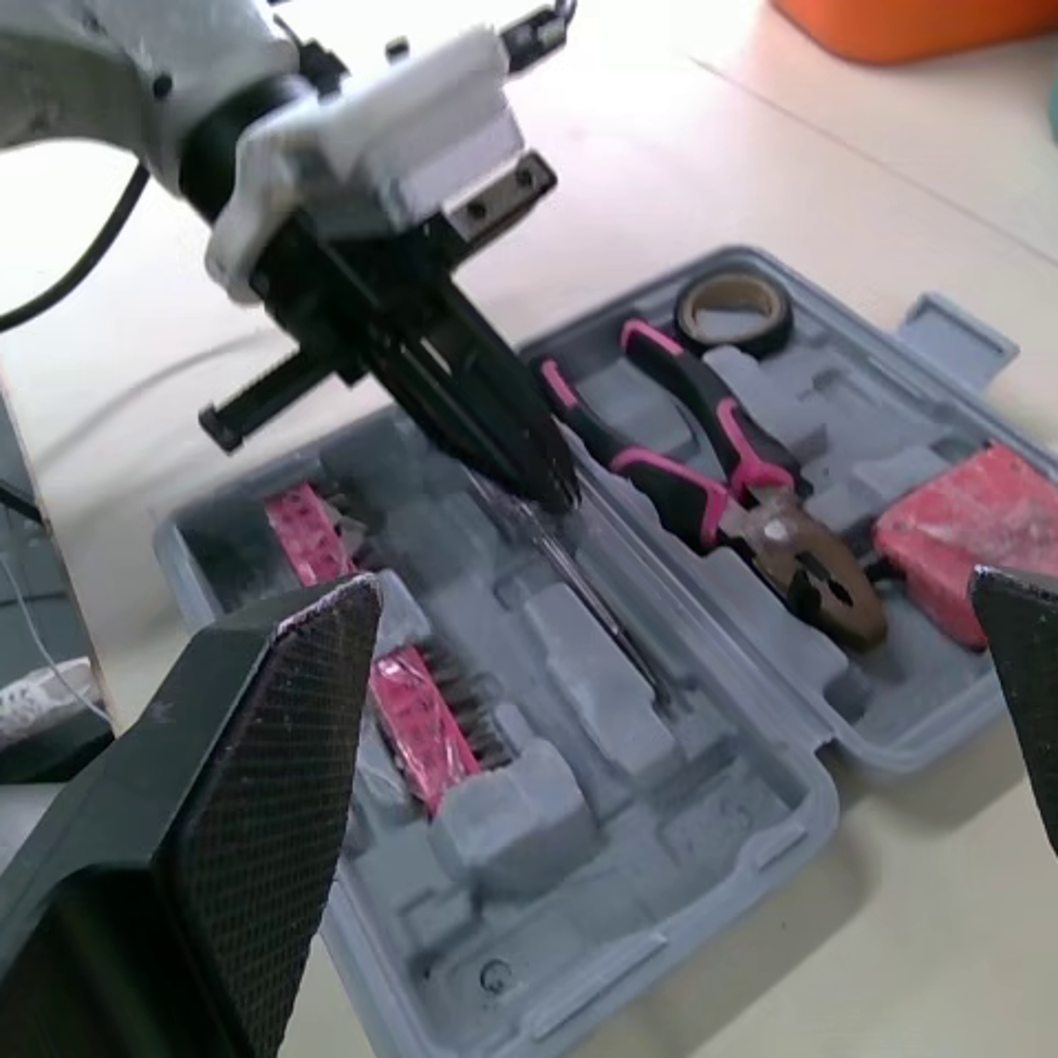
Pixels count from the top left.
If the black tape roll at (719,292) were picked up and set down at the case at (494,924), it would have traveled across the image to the left.
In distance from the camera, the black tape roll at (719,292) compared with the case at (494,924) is farther.
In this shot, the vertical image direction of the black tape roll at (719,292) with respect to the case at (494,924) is up.
